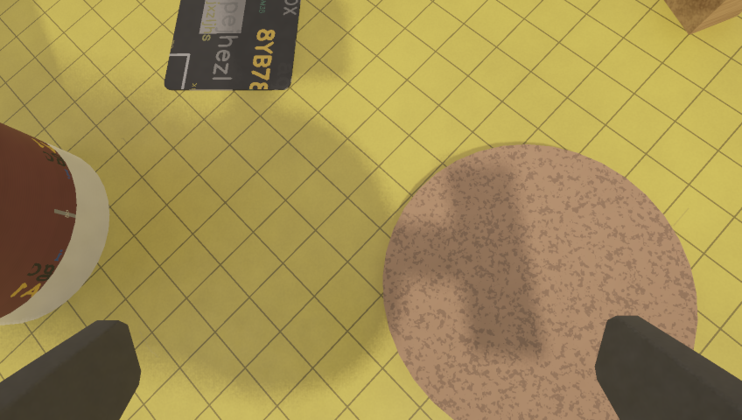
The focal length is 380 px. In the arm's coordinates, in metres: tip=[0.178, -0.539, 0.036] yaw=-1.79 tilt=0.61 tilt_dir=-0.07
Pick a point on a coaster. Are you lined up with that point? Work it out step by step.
Coaster: at (528, 282)
Where the gripper would land if it went straight down: (382, 330)
Gap right in the image ≈ 0.048 m
Gap up in the image ≈ 0.015 m
Image right, in the arm's axes = (cos(yaw), sin(yaw)) = (cos(-1.79), sin(-1.79)) = (-0.217, -0.976)
Image up, in the arm's axes = (-sin(yaw), cos(yaw)) = (0.976, -0.217)
Move = gap right × image right + gap up × image up = 0.048 × (-0.217, -0.976) + 0.015 × (0.976, -0.217) = (0.004, -0.050) m
Target = tip + move = (0.178, -0.539) + (0.004, -0.050) = (0.182, -0.589) m
Length of the move = √(0.004² + (-0.050)²) = 0.050 m
Lined up (within 0.02 m)? 0.050 ≥ 0.02, so no
